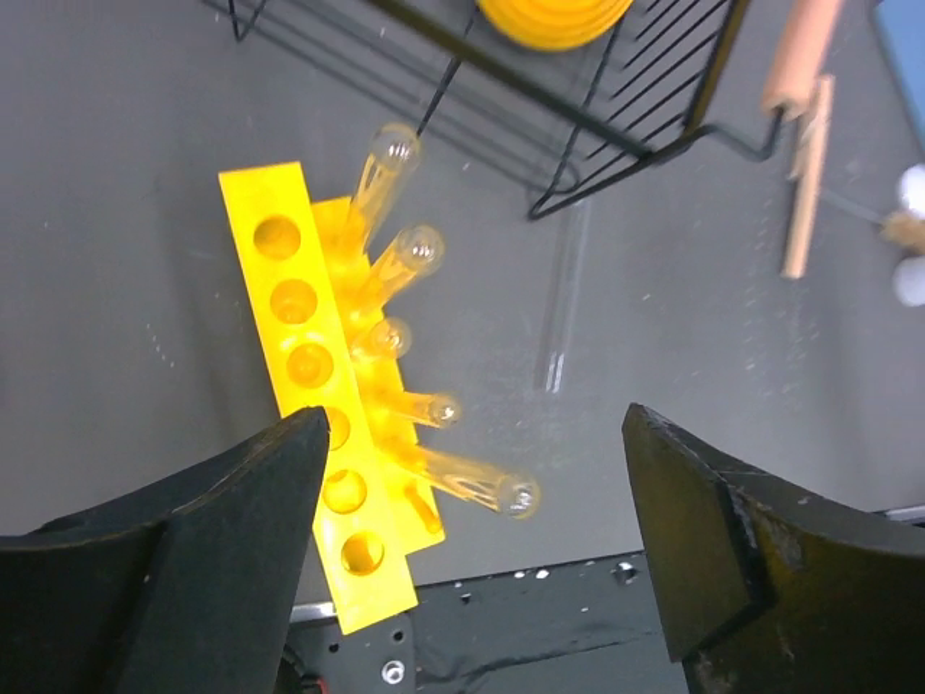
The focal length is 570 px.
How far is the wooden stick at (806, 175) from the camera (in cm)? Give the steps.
Physical size ≈ 17.9 cm
Opposite edges: (791, 278), (822, 75)
Apparent size = √((822 − 791)² + (278 − 75)²) = 205 px
Distance = focal length × physical size ÷ apparent size = 570 × 17.9 ÷ 205 = 49.8 cm
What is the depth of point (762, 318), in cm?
46.9
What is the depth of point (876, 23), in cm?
52.7
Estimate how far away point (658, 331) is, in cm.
43.8
